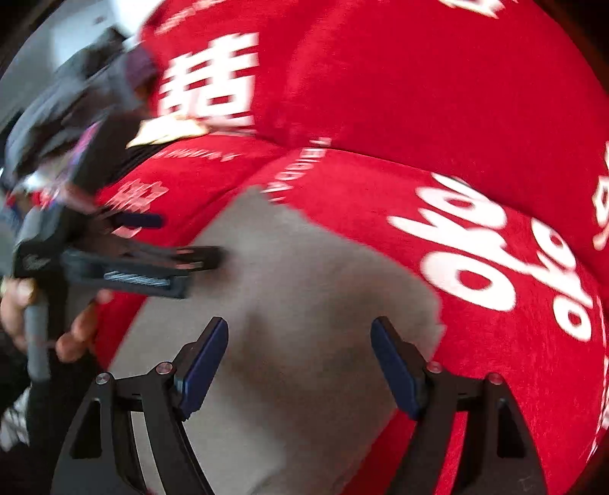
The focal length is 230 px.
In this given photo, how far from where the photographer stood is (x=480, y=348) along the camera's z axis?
0.511ft

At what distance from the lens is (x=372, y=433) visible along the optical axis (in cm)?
10.6

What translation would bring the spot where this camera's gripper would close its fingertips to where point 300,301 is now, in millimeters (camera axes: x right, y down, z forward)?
(1, -8, 37)

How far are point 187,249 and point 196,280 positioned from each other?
45mm

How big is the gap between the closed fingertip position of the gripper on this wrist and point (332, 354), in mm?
31

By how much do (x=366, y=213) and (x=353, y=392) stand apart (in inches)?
8.43

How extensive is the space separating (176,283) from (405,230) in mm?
241

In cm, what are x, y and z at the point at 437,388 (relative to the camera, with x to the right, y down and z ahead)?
(4.7, 4.3, 6.0)

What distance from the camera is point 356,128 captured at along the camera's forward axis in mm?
331

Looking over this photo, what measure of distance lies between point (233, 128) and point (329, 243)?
43.8 centimetres

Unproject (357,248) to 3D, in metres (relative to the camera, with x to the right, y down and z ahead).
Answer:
(0.053, -0.012, 0.203)

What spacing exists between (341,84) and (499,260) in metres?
0.34

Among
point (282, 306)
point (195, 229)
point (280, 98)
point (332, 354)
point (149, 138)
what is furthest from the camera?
point (149, 138)

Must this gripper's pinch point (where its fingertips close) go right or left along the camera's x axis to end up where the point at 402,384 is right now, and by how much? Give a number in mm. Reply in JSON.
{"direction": "right", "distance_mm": 38}

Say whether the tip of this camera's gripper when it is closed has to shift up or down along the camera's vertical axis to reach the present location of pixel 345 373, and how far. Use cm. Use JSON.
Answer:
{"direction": "down", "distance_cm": 3.1}

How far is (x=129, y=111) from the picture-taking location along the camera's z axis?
46.8 cm

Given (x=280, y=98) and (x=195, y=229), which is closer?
(x=195, y=229)

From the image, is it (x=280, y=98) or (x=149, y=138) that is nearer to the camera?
(x=280, y=98)

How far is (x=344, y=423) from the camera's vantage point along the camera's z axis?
0.11m

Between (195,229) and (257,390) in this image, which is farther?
(195,229)

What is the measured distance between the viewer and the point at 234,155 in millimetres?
438

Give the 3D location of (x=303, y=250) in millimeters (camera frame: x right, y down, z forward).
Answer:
(6, -9, 206)

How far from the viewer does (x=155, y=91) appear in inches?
18.90

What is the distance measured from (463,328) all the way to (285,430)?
17.4 centimetres

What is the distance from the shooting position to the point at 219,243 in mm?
208

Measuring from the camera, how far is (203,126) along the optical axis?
508 mm

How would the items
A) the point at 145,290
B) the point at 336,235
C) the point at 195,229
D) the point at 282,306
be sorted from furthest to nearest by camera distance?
the point at 195,229, the point at 336,235, the point at 282,306, the point at 145,290
